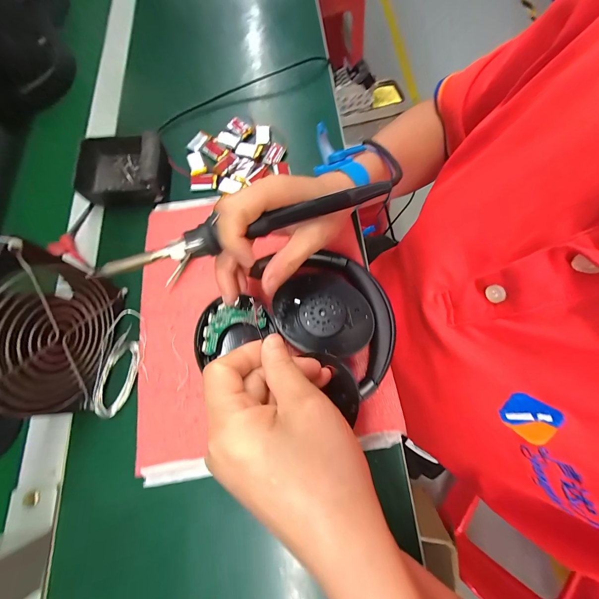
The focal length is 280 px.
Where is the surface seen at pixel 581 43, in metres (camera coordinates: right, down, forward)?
(0.163, -0.147, 0.160)

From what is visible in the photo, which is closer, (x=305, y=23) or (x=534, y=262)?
(x=534, y=262)

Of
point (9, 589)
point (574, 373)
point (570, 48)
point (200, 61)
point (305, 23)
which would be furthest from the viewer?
point (200, 61)

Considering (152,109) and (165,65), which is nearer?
(165,65)

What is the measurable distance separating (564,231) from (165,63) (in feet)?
3.82

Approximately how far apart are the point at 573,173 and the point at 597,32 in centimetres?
8.0

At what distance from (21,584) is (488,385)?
37.4 cm

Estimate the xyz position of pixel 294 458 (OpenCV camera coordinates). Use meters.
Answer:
(-0.002, 0.067, 0.117)

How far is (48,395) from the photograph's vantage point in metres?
0.22

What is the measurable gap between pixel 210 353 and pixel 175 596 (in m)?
0.19

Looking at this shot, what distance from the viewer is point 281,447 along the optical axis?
0.12 meters

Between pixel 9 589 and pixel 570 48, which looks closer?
pixel 570 48

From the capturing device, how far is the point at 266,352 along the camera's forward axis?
0.545ft

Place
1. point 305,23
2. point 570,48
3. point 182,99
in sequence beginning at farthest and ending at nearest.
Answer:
point 182,99 → point 305,23 → point 570,48

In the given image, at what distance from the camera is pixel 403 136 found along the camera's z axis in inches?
11.49

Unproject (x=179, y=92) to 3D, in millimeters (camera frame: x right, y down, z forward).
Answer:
(-434, -745, 1002)

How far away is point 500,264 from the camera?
181 millimetres

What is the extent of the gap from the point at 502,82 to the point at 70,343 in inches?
16.02

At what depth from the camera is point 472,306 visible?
199 millimetres

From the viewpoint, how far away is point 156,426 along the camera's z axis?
24.6 centimetres

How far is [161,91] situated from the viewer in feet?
3.20

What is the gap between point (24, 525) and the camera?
0.745 ft

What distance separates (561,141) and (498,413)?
16.7 centimetres
